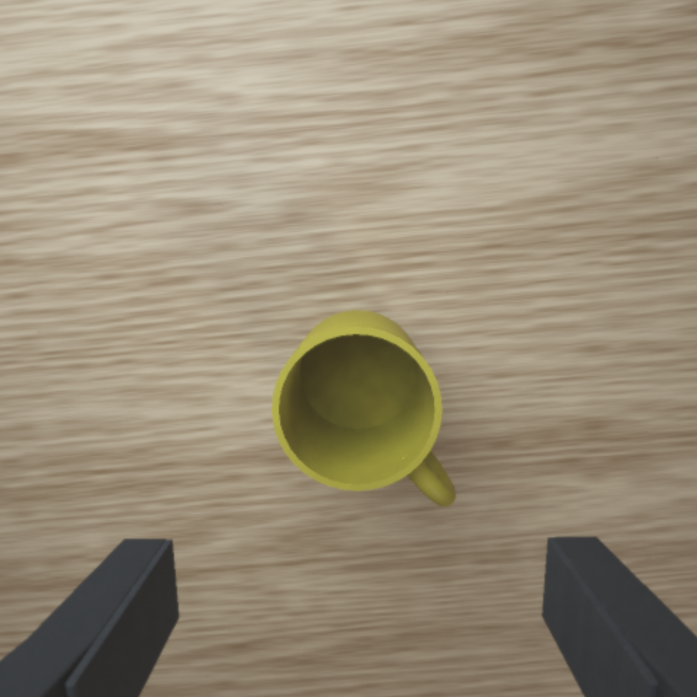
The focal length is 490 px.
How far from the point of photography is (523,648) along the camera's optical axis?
306mm

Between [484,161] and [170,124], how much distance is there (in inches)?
6.44

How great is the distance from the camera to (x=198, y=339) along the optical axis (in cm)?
27.8

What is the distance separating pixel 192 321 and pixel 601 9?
10.31 inches

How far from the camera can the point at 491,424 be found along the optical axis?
0.282 m

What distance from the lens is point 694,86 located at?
25.1 centimetres

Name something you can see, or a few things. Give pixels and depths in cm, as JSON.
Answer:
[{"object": "mug", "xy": [360, 407], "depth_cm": 27.8}]

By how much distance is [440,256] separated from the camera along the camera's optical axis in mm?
268

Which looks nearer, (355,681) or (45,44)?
(45,44)

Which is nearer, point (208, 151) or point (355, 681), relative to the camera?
point (208, 151)

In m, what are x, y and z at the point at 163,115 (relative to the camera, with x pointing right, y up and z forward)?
(-0.095, 0.120, 0.260)

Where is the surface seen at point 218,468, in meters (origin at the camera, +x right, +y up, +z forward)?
(-0.077, -0.071, 0.291)

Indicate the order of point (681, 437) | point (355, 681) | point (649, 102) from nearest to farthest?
1. point (649, 102)
2. point (681, 437)
3. point (355, 681)

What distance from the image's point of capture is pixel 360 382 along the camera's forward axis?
27.6cm

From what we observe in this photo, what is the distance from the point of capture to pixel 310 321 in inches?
10.84

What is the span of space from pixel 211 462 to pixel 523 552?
195mm

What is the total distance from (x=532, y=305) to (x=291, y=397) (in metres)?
0.140

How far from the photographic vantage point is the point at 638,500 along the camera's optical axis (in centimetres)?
28.8
